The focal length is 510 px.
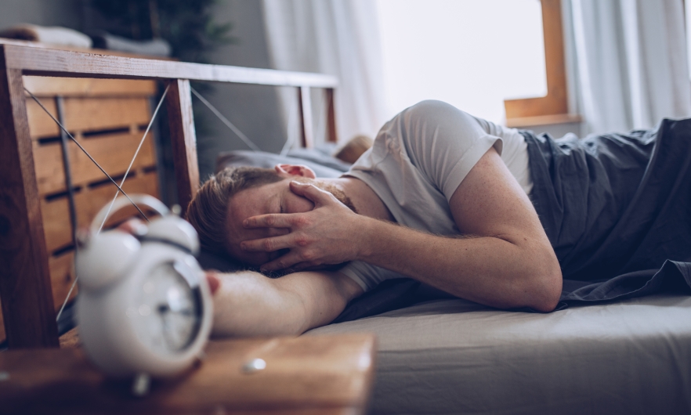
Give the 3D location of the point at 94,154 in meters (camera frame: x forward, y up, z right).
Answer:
(2.15, 0.22, -1.05)

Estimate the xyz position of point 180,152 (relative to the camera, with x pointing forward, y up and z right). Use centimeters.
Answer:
(113, 12, -36)

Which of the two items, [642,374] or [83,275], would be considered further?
[642,374]

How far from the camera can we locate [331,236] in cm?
92

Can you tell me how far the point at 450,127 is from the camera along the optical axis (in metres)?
1.06

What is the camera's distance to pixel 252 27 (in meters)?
3.13

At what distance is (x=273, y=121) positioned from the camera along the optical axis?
125 inches

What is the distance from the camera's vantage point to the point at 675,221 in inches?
43.8

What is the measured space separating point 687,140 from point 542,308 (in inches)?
25.0

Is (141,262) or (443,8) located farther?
(443,8)

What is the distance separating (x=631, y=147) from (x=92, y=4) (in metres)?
2.85

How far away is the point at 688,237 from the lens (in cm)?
110

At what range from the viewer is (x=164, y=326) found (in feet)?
1.50

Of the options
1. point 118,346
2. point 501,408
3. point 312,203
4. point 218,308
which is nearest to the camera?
point 118,346

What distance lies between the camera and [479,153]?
1.00 meters

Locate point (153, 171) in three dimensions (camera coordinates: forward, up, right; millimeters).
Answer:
(2662, 185, -1000)

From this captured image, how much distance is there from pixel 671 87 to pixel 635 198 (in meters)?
1.75

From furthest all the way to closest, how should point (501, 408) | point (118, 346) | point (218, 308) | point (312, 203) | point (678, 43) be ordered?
point (678, 43), point (312, 203), point (501, 408), point (218, 308), point (118, 346)

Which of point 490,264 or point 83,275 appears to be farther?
point 490,264

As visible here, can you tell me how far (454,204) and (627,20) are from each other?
7.07 feet

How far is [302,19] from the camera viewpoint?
2.94 metres

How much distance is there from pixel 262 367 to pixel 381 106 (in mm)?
2539

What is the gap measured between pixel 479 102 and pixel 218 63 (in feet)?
5.20
